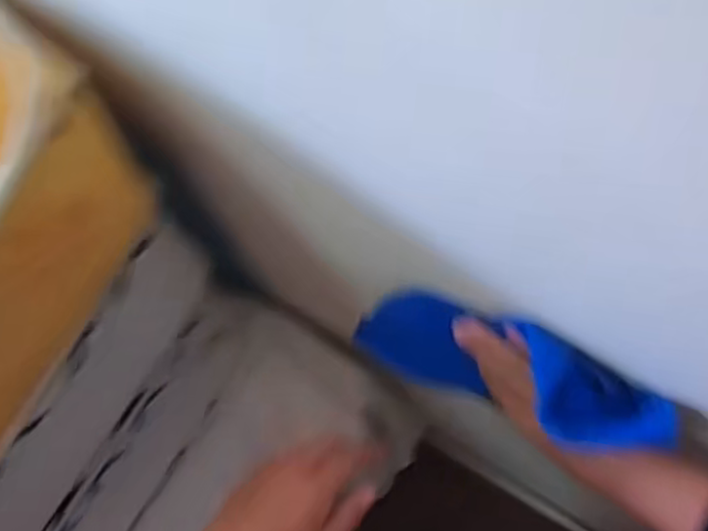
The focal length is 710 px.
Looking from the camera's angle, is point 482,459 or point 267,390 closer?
point 267,390

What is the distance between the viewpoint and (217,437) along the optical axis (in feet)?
3.45

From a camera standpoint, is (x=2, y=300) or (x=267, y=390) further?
(x=267, y=390)

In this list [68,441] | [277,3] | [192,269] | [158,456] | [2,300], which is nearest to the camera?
[2,300]

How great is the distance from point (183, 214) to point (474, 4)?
0.74 m

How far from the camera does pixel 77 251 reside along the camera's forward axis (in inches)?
22.48

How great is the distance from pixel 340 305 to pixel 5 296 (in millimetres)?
559

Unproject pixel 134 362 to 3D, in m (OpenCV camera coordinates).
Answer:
(-0.230, 0.102, 0.753)

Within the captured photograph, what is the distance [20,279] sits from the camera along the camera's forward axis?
53.0 cm

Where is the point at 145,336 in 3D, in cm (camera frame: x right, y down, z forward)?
(-21.6, 7.3, 74.1)

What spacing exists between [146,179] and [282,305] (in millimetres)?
442

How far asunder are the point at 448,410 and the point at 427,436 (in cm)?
7.3

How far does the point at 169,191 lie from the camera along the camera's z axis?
25.86 inches

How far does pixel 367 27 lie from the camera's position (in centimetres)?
121.7

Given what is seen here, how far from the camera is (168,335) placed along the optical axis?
812 mm

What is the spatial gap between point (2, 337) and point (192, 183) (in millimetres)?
225

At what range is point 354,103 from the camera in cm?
126.4

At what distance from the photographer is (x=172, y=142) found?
62.5cm

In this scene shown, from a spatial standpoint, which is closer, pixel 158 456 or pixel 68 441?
pixel 68 441

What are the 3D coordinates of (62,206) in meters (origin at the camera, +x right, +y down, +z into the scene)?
(-0.215, -0.044, 0.532)

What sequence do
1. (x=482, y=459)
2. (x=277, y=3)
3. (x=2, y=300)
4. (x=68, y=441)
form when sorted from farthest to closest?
(x=482, y=459) > (x=277, y=3) > (x=68, y=441) > (x=2, y=300)

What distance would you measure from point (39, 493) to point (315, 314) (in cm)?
43.4

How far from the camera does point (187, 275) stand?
77.7cm
